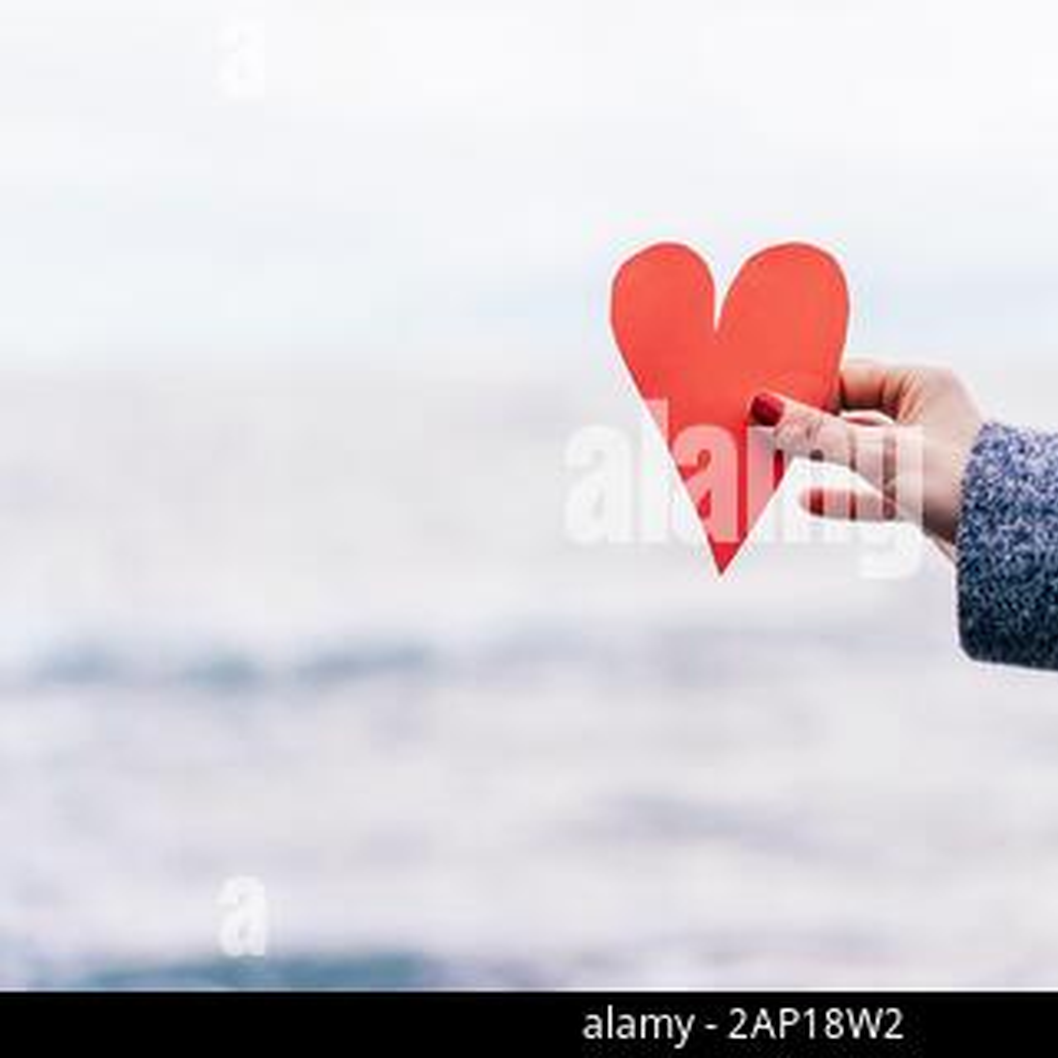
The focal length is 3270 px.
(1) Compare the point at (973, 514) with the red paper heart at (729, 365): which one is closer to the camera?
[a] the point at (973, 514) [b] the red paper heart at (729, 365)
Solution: a
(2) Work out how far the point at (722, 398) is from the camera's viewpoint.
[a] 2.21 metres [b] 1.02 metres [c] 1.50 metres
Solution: c
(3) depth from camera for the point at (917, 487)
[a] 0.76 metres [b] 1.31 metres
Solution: b
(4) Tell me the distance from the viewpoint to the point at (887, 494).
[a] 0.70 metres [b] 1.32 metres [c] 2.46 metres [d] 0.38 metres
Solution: b
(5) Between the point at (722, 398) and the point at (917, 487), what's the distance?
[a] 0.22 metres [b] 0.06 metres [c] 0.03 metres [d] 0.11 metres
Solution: a
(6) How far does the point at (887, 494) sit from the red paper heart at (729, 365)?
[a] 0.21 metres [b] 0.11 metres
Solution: a
